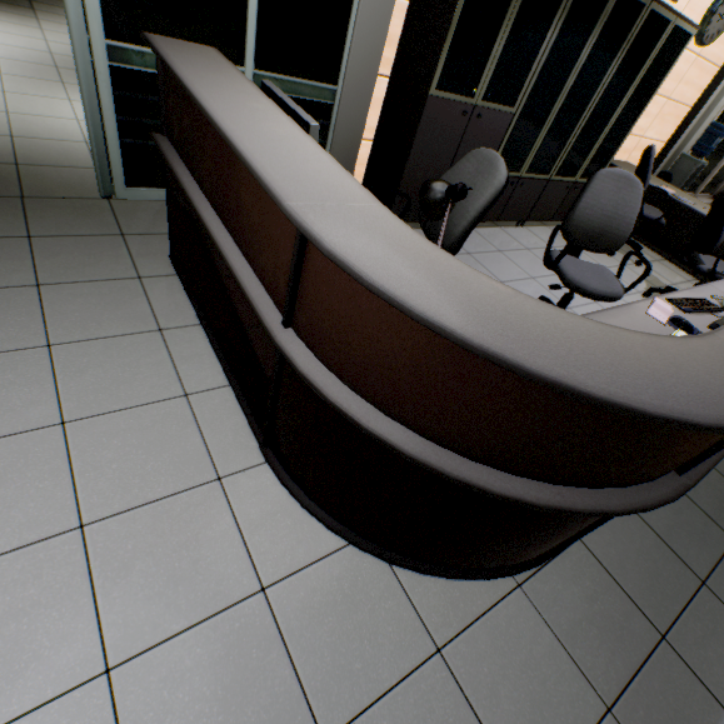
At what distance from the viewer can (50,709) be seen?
1126 millimetres

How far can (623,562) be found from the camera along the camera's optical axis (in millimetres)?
1976

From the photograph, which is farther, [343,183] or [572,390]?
[343,183]

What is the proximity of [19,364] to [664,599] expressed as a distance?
327cm

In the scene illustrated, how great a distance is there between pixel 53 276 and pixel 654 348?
2.89 m

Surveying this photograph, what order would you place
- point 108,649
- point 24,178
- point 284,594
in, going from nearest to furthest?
point 108,649, point 284,594, point 24,178

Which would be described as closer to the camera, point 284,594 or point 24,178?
point 284,594

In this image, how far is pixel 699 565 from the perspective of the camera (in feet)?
6.84

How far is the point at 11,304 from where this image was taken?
212 cm

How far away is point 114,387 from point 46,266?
104 cm

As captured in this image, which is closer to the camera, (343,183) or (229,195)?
(343,183)

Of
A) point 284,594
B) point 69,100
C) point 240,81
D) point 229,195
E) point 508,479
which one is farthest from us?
point 69,100

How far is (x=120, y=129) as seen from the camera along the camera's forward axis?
2.83 metres

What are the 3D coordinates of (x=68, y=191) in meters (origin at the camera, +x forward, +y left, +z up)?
(2.98, 2.12, 1.22)

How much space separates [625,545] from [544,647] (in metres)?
0.82

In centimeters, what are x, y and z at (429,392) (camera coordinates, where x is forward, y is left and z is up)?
(108, -19, -8)

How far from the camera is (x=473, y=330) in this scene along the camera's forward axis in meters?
0.89

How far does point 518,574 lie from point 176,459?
1.62 metres

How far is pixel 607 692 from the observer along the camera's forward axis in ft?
5.01

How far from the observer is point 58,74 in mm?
4497

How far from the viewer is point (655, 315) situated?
7.53ft

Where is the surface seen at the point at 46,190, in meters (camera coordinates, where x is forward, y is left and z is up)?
(2.92, 2.23, 1.21)

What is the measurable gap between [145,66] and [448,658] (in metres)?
3.67
